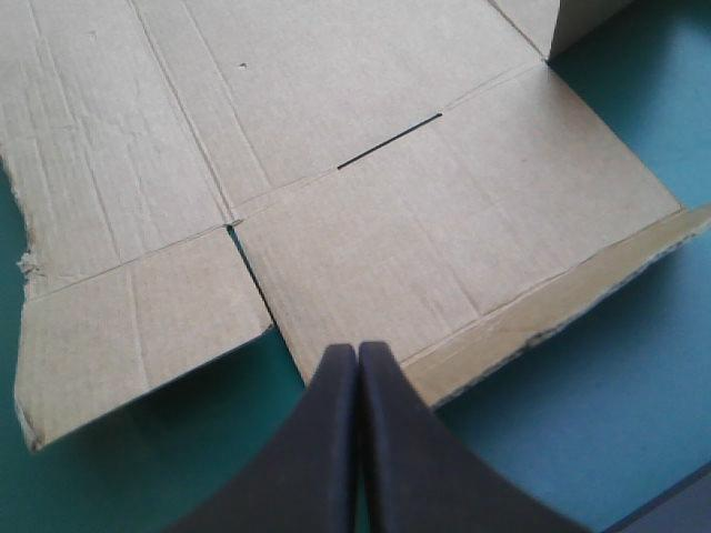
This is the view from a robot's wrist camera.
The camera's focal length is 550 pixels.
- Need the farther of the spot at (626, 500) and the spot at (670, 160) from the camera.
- Probably the spot at (670, 160).
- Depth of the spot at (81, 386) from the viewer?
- It's roughly 217mm from the lens.
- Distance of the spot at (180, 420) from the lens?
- About 232mm.
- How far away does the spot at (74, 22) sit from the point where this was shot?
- Maybe 351mm.
